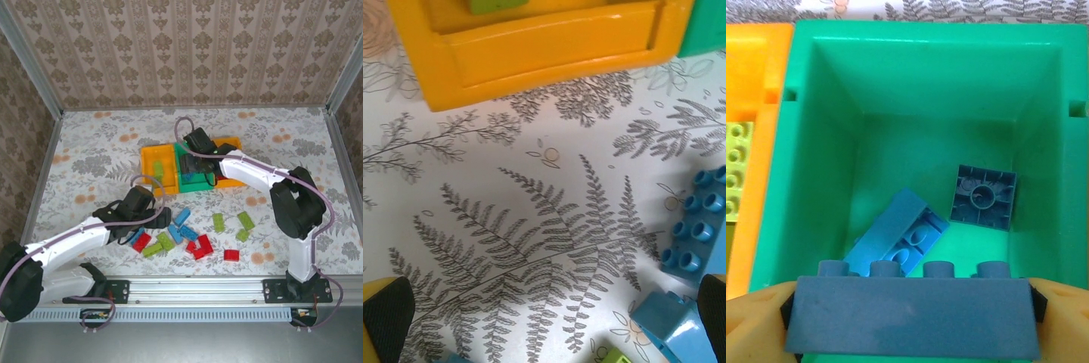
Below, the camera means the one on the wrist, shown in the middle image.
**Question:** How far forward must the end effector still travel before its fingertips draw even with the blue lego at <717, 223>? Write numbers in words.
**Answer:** Forty-seven millimetres.

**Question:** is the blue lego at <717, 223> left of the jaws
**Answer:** No.

